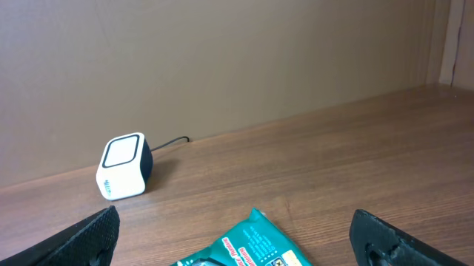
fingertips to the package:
0.198 m
